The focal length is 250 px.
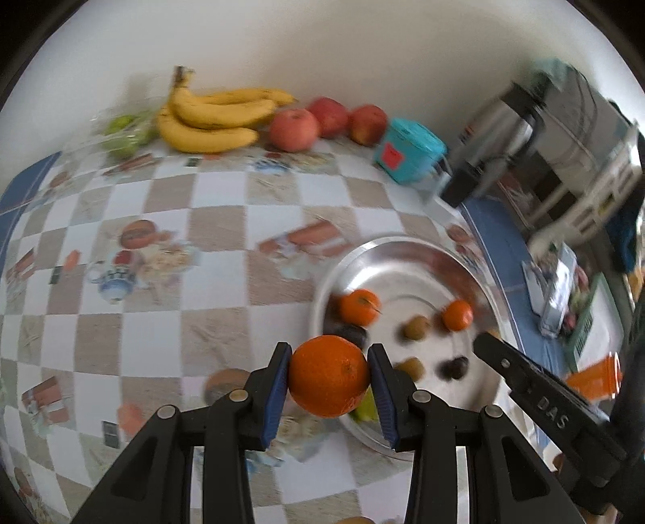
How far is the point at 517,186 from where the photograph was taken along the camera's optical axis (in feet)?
1.596

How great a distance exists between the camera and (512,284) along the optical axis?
340 millimetres

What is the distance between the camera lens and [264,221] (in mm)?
264

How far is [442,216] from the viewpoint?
0.337 m

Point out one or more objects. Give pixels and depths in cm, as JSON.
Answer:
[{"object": "round steel bowl", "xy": [403, 250], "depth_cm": 26.9}, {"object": "teal box", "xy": [409, 151], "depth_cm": 31.1}]

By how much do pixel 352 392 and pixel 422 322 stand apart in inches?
6.21

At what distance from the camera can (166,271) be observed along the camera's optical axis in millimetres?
210

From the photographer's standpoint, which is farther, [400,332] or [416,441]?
[400,332]

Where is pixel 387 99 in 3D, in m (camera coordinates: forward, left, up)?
(0.388, -0.123, 0.372)

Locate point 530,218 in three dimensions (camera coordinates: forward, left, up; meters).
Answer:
(0.455, -0.517, 0.167)

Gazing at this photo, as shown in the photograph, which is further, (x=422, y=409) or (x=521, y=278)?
(x=521, y=278)

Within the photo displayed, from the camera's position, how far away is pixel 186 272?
0.708ft

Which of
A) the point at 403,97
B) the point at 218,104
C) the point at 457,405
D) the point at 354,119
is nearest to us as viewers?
the point at 457,405

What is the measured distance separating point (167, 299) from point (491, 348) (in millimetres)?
272

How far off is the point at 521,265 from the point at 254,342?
488mm

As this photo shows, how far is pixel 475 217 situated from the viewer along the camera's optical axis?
39.1cm

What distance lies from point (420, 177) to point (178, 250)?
0.371m

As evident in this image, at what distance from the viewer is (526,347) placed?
0.944 feet
